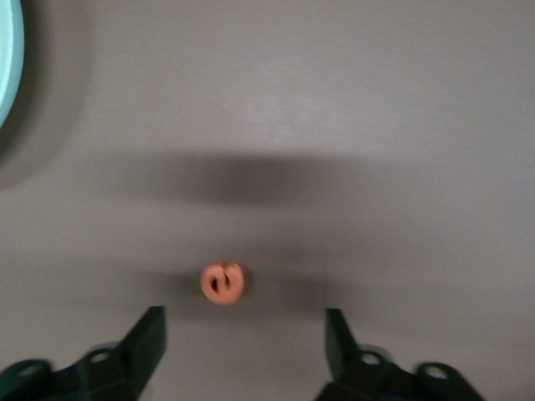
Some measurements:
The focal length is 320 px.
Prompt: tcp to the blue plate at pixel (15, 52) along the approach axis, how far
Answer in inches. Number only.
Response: 1.2

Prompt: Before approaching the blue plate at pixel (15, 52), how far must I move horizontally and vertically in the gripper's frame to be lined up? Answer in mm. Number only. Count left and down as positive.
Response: [130, -140]

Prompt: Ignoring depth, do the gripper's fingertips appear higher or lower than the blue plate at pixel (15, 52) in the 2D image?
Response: lower

